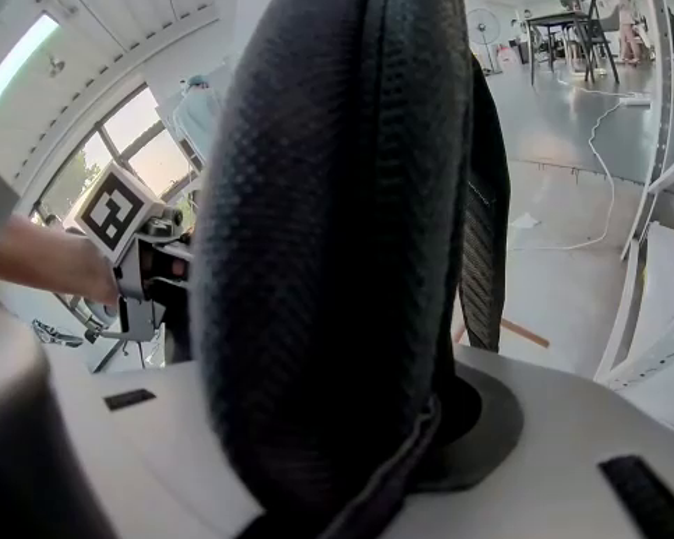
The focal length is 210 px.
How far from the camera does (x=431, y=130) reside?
4.0 centimetres

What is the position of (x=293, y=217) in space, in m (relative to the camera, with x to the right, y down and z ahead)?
(-0.010, -0.012, 0.047)

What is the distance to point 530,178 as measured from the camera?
0.573 meters

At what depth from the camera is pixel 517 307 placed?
21.93 inches

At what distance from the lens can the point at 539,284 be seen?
54.4 cm

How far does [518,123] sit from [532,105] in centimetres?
46.9

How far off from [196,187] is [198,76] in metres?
1.509

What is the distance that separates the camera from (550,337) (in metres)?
0.441

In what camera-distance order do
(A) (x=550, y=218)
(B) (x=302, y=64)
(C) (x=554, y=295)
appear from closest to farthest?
(B) (x=302, y=64) → (C) (x=554, y=295) → (A) (x=550, y=218)

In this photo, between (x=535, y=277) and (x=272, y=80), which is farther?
(x=535, y=277)

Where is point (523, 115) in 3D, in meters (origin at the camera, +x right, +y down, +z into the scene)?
(1.212, -0.980, 0.813)

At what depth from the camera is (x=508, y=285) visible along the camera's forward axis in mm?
617

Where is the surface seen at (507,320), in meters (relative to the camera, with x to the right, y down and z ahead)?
(0.542, 0.187, 0.554)

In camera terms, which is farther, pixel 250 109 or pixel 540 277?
pixel 540 277

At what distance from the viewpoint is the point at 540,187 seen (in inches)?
22.07

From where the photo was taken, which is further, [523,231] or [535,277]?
[523,231]

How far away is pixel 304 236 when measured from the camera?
1.91 inches

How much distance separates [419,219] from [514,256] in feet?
3.012

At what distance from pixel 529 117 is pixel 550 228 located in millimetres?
829

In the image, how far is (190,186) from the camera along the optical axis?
8.546 feet

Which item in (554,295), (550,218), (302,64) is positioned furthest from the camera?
(550,218)

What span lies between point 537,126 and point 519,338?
1131 mm

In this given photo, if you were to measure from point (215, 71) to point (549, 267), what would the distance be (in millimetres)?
3326
